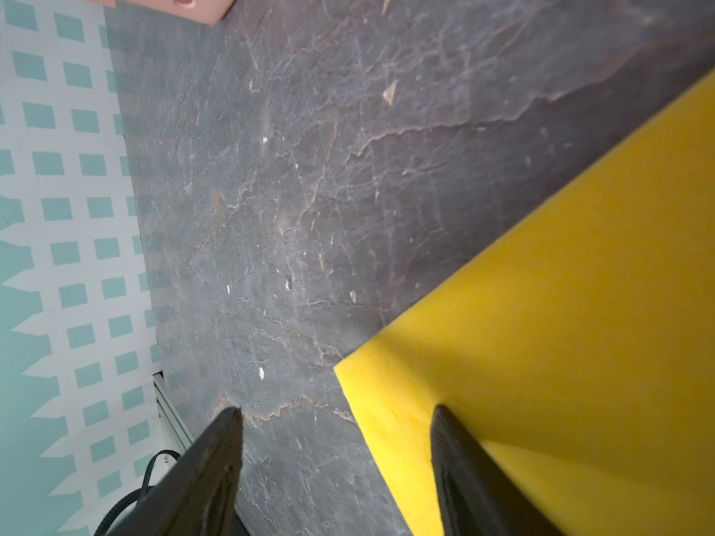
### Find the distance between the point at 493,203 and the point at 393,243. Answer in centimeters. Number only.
3.3

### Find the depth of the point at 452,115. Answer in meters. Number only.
0.081

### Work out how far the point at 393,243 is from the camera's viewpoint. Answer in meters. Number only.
0.101

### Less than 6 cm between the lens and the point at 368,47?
no

